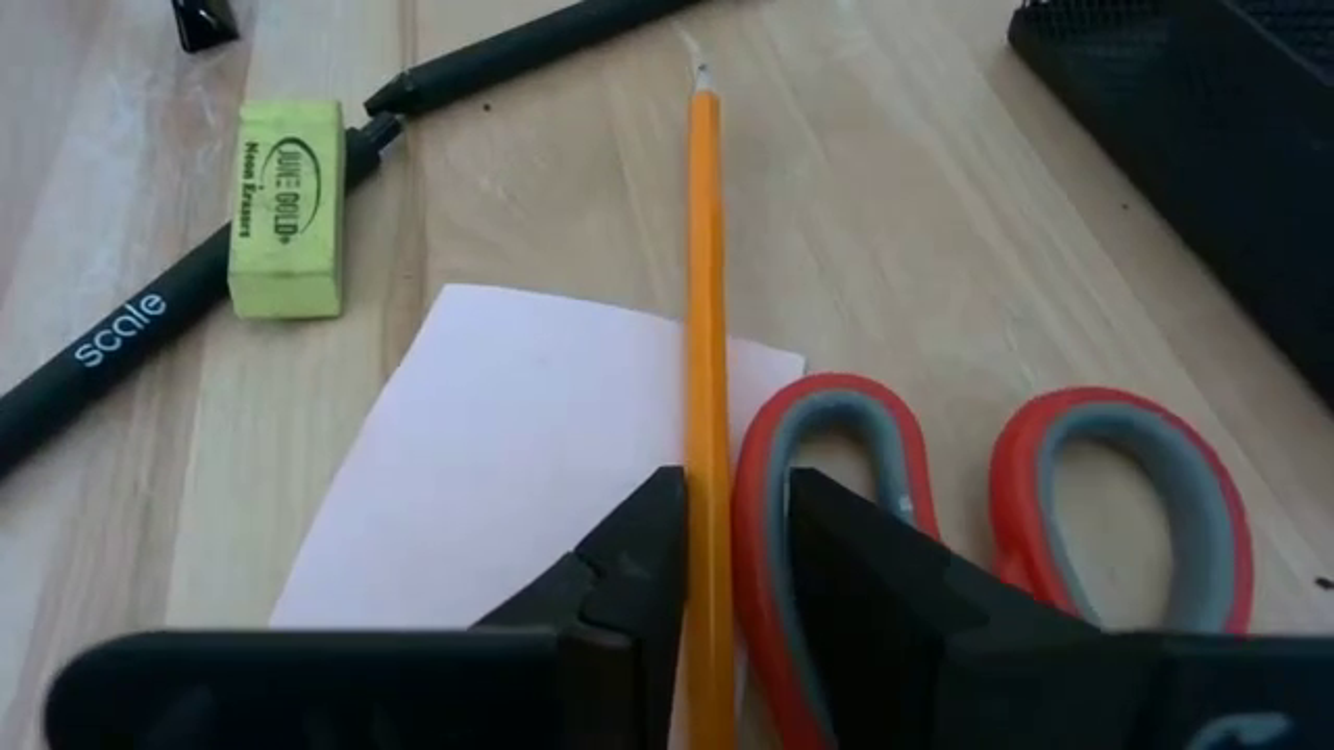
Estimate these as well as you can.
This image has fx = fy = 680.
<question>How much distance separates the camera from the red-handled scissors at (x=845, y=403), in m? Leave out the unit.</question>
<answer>0.114</answer>
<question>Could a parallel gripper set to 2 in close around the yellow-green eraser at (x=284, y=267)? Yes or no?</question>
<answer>Yes.</answer>
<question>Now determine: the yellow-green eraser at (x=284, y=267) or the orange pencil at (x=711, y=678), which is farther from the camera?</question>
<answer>yellow-green eraser</answer>
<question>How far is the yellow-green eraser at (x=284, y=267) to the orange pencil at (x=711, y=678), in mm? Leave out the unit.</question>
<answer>113</answer>
